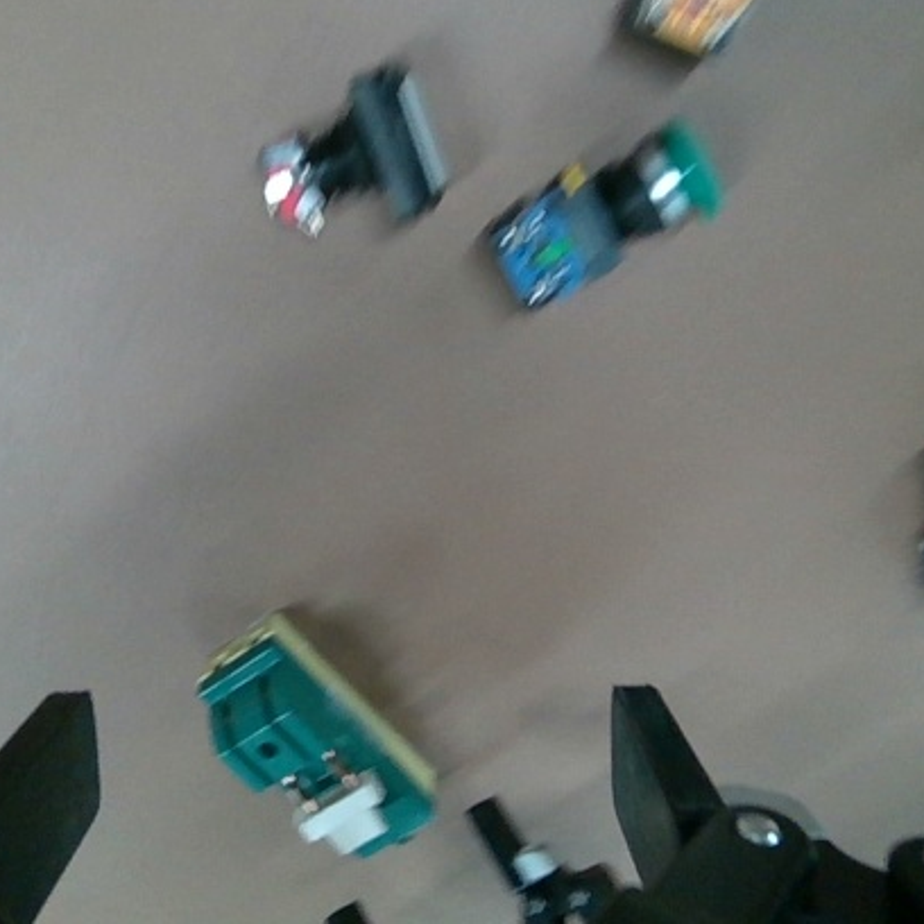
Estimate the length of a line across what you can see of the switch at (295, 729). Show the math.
Real size ≈ 12.3 cm
Endpoints: (221, 650), (400, 842)
Apparent size = √((400 − 221)² + (842 − 650)²) = 262 px
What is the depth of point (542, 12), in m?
0.310
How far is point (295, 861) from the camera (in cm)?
45.2
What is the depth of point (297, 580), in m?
0.391
